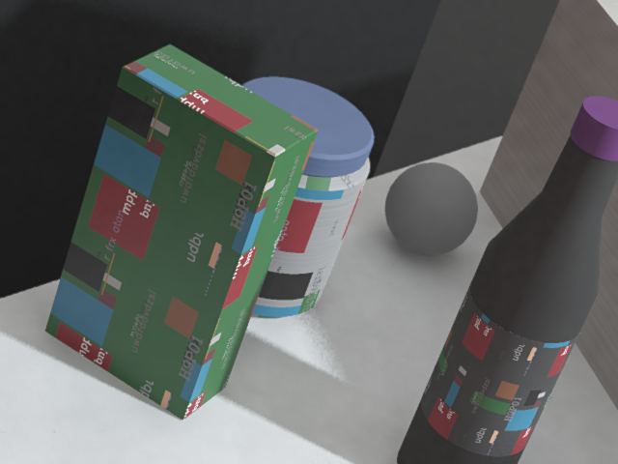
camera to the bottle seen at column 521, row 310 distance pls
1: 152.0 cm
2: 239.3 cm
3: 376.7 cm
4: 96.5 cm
4
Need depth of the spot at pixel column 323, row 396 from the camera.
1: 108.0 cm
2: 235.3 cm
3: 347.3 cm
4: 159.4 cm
1
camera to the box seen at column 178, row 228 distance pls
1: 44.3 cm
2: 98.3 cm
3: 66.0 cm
2
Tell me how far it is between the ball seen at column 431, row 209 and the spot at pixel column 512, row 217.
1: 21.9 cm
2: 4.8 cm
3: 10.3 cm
3
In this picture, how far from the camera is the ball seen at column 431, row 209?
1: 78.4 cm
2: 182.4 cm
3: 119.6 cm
3
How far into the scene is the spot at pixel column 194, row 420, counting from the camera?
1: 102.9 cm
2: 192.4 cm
1
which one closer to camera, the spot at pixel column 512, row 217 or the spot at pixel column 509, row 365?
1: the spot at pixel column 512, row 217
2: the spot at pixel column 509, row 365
2
